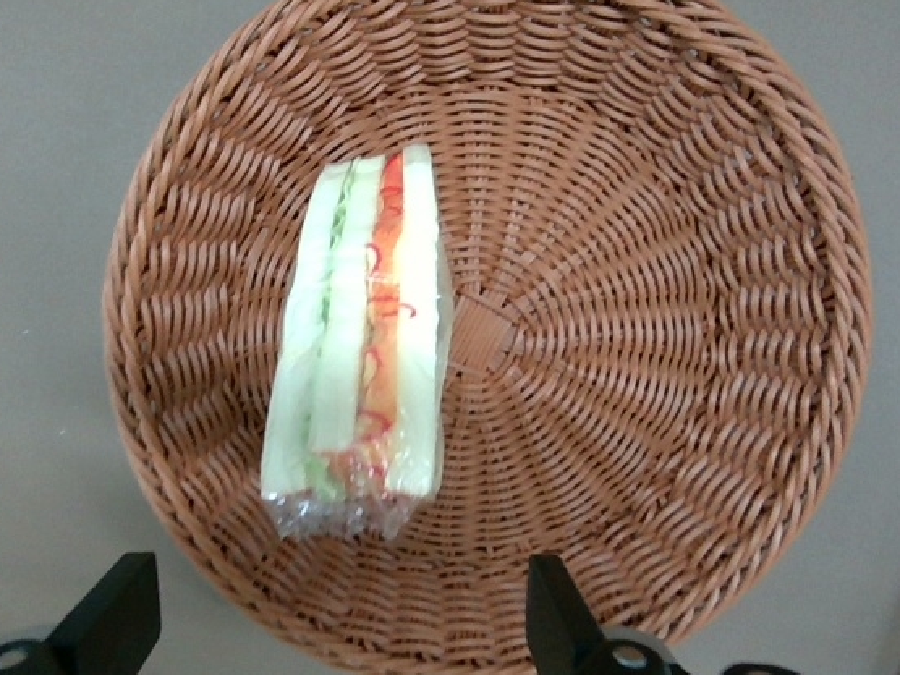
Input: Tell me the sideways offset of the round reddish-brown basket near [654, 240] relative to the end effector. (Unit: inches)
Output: right 4.9 inches
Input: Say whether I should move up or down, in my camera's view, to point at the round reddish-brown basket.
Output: up
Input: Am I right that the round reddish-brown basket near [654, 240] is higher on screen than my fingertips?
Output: yes
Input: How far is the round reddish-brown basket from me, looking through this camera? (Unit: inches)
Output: 10.7 inches
